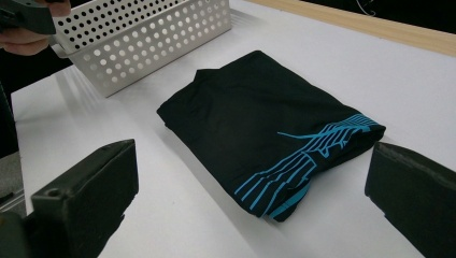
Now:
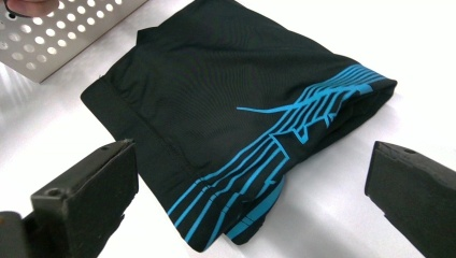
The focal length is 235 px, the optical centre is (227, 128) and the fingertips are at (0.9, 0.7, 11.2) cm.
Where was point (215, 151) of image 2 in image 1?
[264, 158]
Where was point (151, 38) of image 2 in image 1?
[212, 76]
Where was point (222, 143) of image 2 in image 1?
[268, 154]
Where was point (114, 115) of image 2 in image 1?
[185, 127]
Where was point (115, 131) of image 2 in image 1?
[186, 139]
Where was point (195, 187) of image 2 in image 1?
[254, 177]
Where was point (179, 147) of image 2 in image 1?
[237, 153]
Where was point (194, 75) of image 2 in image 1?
[245, 107]
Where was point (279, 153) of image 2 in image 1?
[309, 162]
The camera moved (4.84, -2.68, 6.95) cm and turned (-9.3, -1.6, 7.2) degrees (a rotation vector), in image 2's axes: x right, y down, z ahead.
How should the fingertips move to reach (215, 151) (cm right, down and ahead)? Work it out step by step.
Same point in image 1: (264, 158)
Lens distortion: small
Without the rotation = (264, 158) rotated by (9.3, 1.6, -7.2) degrees = (272, 115)
Parallax in x = 272 - 215 = 57 px
Pixels from centre = 272 - 227 = 45 px
Depth = (focal length * move right - pixels from centre * move ahead) / parallax = (235 * 4.84 - 45 * 6.95) / 57 = (1137.4 - 312.75) / 57 = 824.65 / 57 = 14.5 cm
Right of the camera = (x - centre x) * depth / focal length = (215 - 227) * 14.5 / 235 = -0.7 cm
Down from the camera = (y - centre y) * depth / focal length = (151 - 128) * 14.5 / 235 = 1.4 cm
From the fingertips = (right, down, depth) - fingertips = (-0.7, 1.4, 14.5) - (0.9, 0.7, 11.2) = (-1.6, 0.7, 3.3) cm
Is that point where the fingertips would close? no
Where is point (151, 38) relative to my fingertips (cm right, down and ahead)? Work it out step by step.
Same point in image 1: (212, 76)
Lens distortion: small
Without the rotation = (212, 76) rotated by (9.3, 1.6, -7.2) degrees = (209, 36)
Parallax in x = 209 - 151 = 58 px
Pixels from centre = 209 - 227 = -18 px
Depth = (focal length * move right - pixels from centre * move ahead) / parallax = (235 * 4.84 - (-18) * 6.95) / 58 = (1137.4 - (-125.1)) / 58 = 1262.5 / 58 = 21.8 cm
Right of the camera: about -7.1 cm
Down from the camera: about -8.5 cm
From the fingertips = (right, down, depth) - fingertips = (-7.1, -8.5, 21.8) - (0.9, 0.7, 11.2) = (-8.0, -9.2, 10.6) cm
Is that point where the fingertips would close? no
